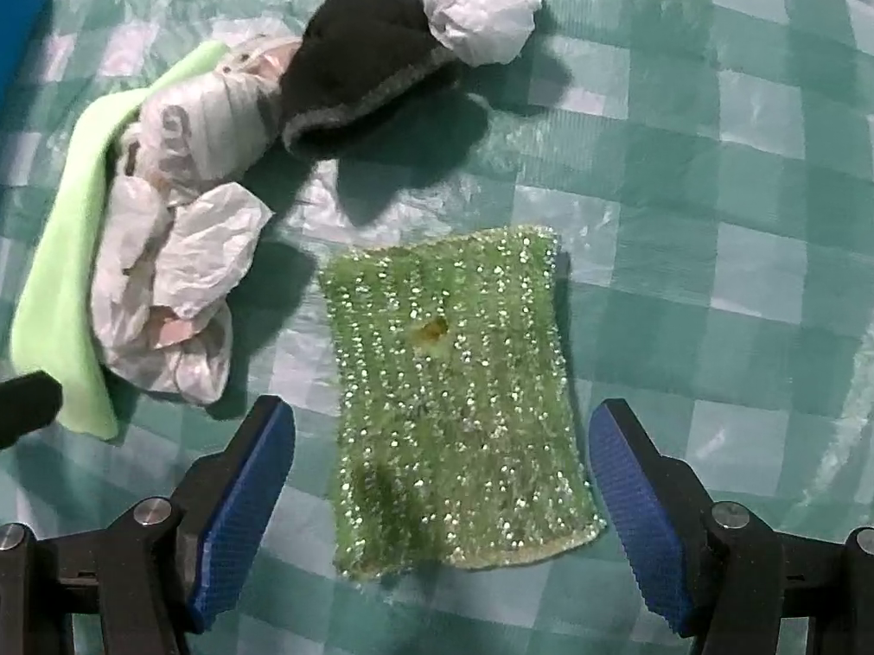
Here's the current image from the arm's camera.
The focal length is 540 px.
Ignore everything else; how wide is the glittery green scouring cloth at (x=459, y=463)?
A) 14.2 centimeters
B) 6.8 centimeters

B) 6.8 centimeters

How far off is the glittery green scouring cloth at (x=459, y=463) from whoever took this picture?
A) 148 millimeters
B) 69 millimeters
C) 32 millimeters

A) 148 millimeters

